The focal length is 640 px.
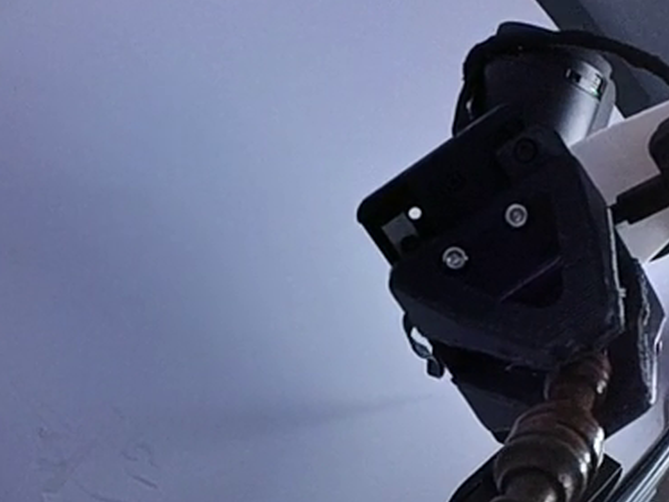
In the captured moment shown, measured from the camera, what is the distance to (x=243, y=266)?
68.2 centimetres

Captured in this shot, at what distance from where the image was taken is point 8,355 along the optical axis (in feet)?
1.987

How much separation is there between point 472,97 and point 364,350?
473 mm

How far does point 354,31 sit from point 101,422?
538 millimetres

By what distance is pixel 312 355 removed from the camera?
69.5 cm

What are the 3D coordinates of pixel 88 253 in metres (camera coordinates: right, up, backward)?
(-0.260, -0.002, -0.638)

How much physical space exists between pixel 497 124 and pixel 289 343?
0.532m

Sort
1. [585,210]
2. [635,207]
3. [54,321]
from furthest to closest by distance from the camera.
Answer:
[54,321] > [635,207] > [585,210]

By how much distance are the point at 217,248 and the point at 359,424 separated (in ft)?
0.833

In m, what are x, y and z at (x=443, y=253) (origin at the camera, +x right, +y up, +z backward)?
(0.030, -0.001, -0.173)

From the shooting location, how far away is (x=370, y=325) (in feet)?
2.349

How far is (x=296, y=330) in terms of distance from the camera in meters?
0.692

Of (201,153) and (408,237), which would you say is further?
(201,153)

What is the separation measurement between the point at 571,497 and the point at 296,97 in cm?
66.6

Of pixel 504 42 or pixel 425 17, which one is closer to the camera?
pixel 504 42

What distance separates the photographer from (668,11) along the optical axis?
2.402 metres

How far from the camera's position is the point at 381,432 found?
2.326 feet

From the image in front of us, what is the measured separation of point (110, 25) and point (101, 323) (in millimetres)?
336

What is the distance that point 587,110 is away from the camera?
26.1 cm

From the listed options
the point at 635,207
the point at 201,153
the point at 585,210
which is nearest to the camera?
the point at 585,210

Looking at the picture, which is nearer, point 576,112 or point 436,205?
point 436,205

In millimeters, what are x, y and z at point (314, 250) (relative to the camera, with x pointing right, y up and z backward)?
(-22, 1, -705)

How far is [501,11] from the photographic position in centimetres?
80.3
